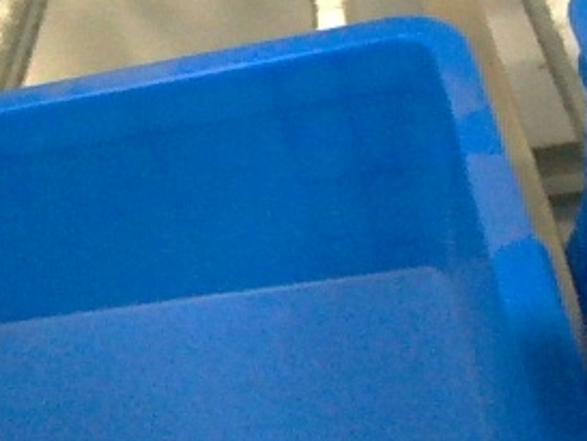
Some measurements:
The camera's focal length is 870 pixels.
### In three-dimensional space, how far apart are the spot at pixel (295, 364) and the spot at pixel (342, 44) in mm? Just the number.
172

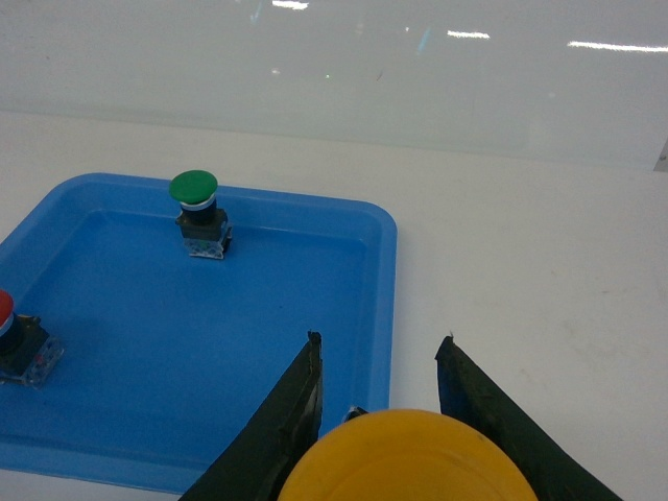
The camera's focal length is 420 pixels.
### In three-dimensional space, how far apart are the spot at pixel (338, 247) and the spot at pixel (299, 426) in mm? Just the number.
330

